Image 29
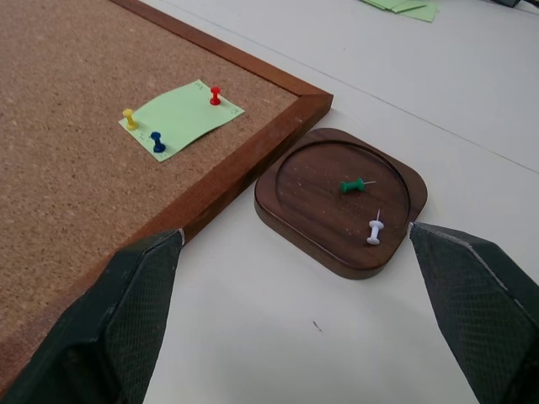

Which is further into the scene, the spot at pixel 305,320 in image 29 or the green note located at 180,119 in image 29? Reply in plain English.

My answer is the green note located at 180,119 in image 29.

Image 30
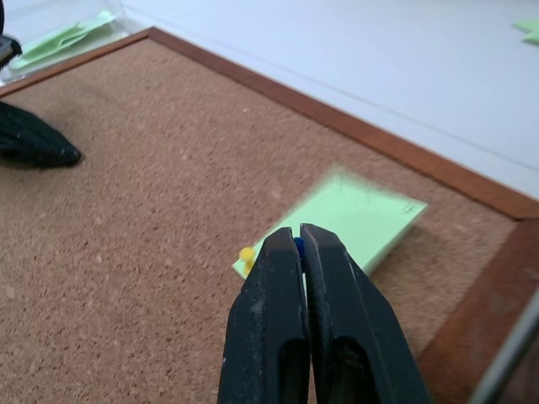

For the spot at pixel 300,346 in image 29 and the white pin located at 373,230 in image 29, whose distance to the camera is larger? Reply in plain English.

The white pin located at 373,230 in image 29 is farther.

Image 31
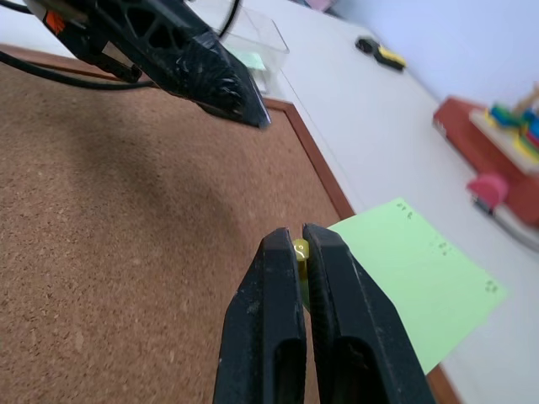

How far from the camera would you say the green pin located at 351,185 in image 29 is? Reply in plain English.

Roughly 20.2 cm from the viewpoint.

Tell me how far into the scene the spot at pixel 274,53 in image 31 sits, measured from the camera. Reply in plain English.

That's 41.4 cm.

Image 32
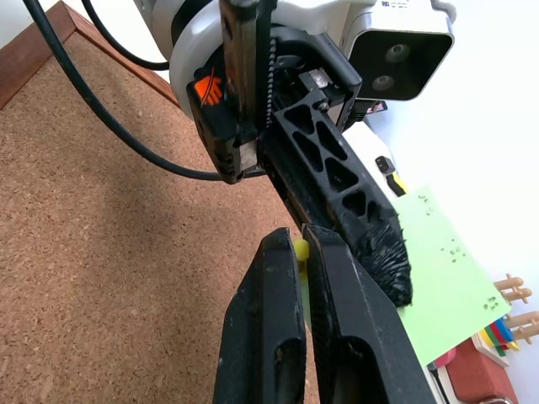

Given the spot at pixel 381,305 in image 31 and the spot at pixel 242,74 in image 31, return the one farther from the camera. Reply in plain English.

Looks like the spot at pixel 242,74 in image 31.

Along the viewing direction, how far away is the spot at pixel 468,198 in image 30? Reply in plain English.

About 16.4 cm.

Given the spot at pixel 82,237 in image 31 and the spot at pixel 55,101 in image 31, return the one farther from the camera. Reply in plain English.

That's the spot at pixel 55,101 in image 31.

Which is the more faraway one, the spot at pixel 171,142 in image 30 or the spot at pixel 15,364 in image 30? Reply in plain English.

The spot at pixel 171,142 in image 30 is farther.

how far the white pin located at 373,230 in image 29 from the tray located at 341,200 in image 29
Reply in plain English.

~2.7 cm

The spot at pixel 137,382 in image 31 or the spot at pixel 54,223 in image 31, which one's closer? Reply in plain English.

the spot at pixel 137,382 in image 31

